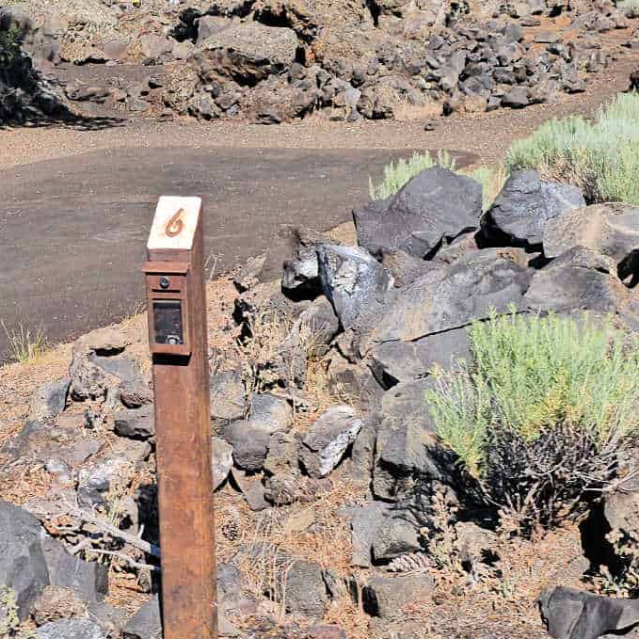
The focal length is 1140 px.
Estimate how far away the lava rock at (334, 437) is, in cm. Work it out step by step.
Edges: (354, 409), (305, 471)
True span ≈ 31.2 cm
Span in the image = √((354 − 305)² + (471 − 409)²) = 79 px
Distance = focal length × true span / span in the image = 1140 × 31.2 / 79 = 450.2 cm
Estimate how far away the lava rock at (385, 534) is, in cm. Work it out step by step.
Edges: (350, 532), (419, 532)
True span ≈ 23.9 cm
Span in the image = 419 − 350 = 69 px
Distance = focal length × true span / span in the image = 1140 × 23.9 / 69 = 394.9 cm
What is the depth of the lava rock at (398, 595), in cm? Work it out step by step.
Edges: (362, 598), (434, 592)
True span ≈ 23.2 cm
Span in the image = √((434 − 362)² + (598 − 592)²) = 72 px
Distance = focal length × true span / span in the image = 1140 × 23.2 / 72 = 367.3 cm
